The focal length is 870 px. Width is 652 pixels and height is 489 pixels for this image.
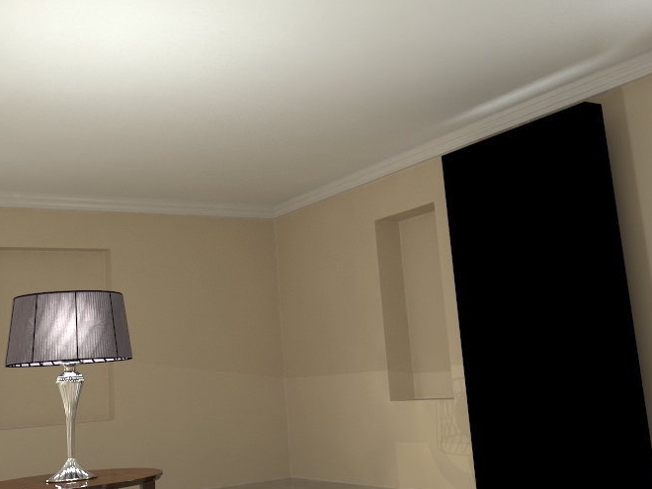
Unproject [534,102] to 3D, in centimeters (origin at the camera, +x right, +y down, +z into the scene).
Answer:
(125, -85, 523)

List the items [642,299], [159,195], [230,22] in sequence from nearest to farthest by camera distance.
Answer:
[230,22]
[642,299]
[159,195]

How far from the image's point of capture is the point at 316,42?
4109 millimetres

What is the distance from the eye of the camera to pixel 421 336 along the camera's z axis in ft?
21.4

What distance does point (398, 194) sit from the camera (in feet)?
21.0

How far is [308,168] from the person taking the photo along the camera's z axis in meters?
6.59

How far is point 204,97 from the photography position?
4.78 m

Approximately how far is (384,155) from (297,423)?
99.5 inches

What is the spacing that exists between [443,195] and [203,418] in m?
2.80

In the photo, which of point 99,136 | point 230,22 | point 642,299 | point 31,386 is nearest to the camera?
point 230,22

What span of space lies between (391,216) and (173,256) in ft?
6.42

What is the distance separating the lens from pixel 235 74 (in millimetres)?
4453

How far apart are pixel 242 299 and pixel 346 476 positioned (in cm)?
173

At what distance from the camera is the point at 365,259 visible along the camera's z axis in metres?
6.73

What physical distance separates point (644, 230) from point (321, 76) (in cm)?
188

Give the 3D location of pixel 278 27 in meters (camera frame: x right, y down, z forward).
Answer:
(-0.22, -0.98, 3.89)

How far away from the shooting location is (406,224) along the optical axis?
6.69 m

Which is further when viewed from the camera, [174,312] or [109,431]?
[174,312]

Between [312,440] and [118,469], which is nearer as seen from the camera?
[118,469]

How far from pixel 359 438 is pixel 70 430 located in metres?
3.73

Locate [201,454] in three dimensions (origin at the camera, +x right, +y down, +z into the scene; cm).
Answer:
(-101, 170, 717)

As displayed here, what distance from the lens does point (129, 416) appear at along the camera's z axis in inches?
271

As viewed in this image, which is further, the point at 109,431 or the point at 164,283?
the point at 164,283
